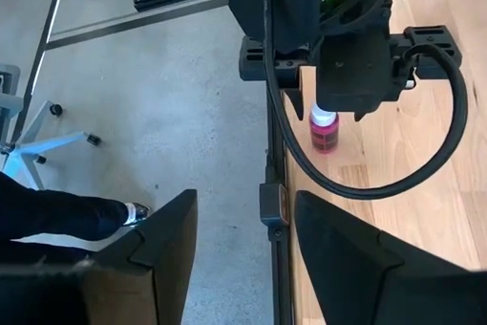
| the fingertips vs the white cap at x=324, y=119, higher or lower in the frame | lower |
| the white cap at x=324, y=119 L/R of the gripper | right |
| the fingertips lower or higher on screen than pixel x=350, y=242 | higher |
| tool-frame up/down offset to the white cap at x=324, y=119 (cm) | down 3.0 |
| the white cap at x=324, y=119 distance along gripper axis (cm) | 23.2 |
